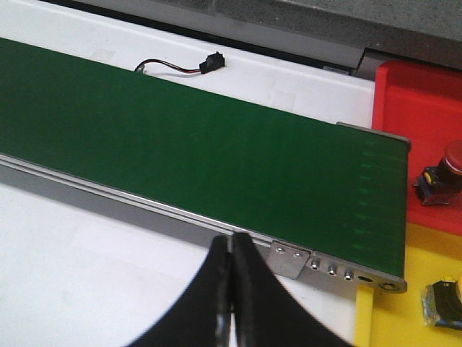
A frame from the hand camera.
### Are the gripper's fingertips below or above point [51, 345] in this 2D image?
Above.

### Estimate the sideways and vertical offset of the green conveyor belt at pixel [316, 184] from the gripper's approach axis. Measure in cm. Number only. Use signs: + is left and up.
-7.9, -6.5

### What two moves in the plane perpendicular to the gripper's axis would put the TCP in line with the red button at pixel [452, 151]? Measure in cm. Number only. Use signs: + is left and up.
-21.7, -4.1

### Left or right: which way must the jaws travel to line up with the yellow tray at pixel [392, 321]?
right

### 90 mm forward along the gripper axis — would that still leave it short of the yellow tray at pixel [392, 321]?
Yes.

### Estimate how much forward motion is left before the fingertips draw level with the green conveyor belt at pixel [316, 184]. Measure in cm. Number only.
21.3

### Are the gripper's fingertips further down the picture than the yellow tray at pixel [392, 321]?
No.

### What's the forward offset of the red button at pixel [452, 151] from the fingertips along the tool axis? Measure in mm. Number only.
240

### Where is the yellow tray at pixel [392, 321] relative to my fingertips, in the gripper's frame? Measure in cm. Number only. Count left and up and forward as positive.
-14.9, -18.3, 16.7

